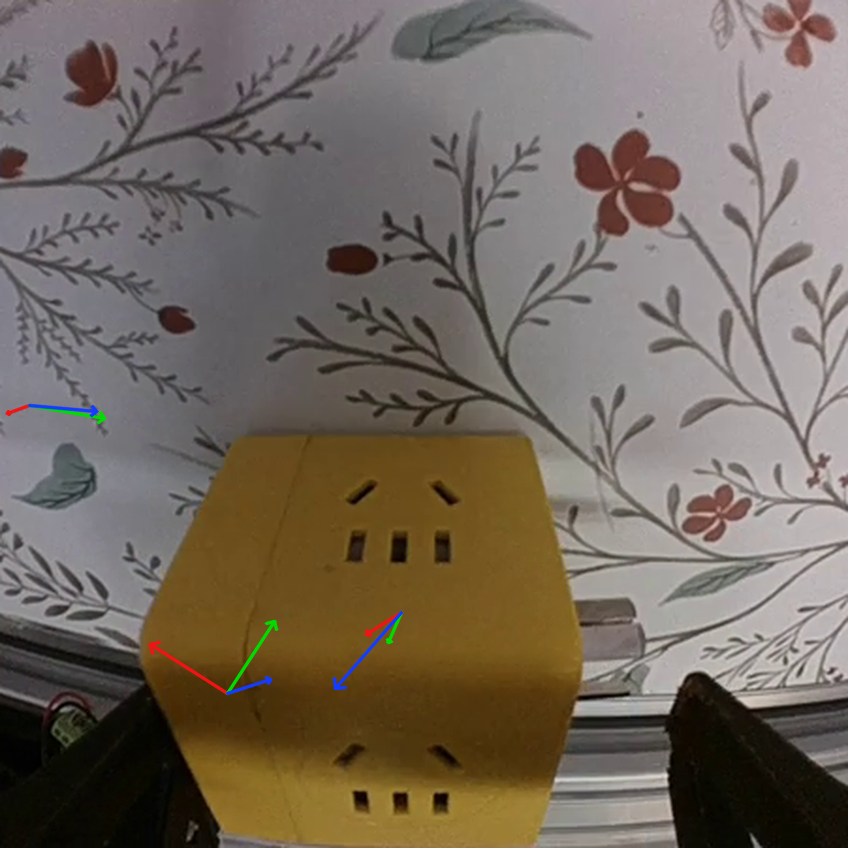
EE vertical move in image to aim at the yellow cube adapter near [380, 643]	up
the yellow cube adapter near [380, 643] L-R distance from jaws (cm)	left: 0.6
